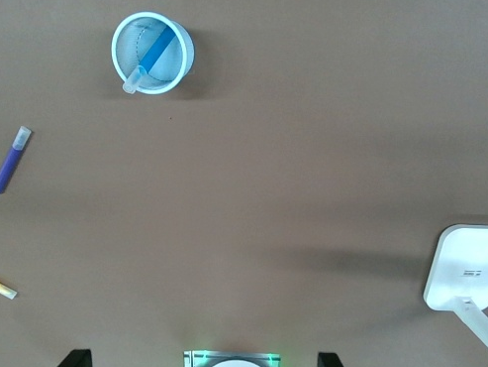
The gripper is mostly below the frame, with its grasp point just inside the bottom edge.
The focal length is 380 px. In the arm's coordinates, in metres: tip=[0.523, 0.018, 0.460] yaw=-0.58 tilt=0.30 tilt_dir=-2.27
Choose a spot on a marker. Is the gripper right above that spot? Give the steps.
Marker: pixel (153, 49)
Going straight down, the gripper lands at: (235, 137)
Gap right in the picture ≈ -0.101 m
Gap up in the picture ≈ 0.125 m
Picture right, in the arm's axes = (cos(yaw), sin(yaw)) = (cos(-0.58), sin(-0.58)) = (0.836, -0.548)
Picture up, in the arm's axes = (-sin(yaw), cos(yaw)) = (0.548, 0.836)
Move = gap right · picture right + gap up · picture up = -0.101 · (0.836, -0.548) + 0.125 · (0.548, 0.836) = (-0.016, 0.160) m
Goal = tip + move = (0.523, 0.018) + (-0.016, 0.160) = (0.507, 0.178) m
Distance to move = √((-0.016)² + 0.160²) = 0.161 m
Lined up (within 0.02 m)? 0.161 ≥ 0.02, so no
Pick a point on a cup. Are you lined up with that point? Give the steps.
Cup: pixel (177, 33)
Going straight down, the gripper lands at: (235, 137)
Gap right in the picture ≈ -0.064 m
Gap up in the picture ≈ 0.141 m
Picture right, in the arm's axes = (cos(yaw), sin(yaw)) = (cos(-0.58), sin(-0.58)) = (0.836, -0.548)
Picture up, in the arm's axes = (-sin(yaw), cos(yaw)) = (0.548, 0.836)
Move = gap right · picture right + gap up · picture up = -0.064 · (0.836, -0.548) + 0.141 · (0.548, 0.836) = (0.024, 0.153) m
Goal = tip + move = (0.523, 0.018) + (0.024, 0.153) = (0.547, 0.171) m
Distance to move = √(0.024² + 0.153²) = 0.155 m
Lined up (within 0.02 m)? 0.155 ≥ 0.02, so no
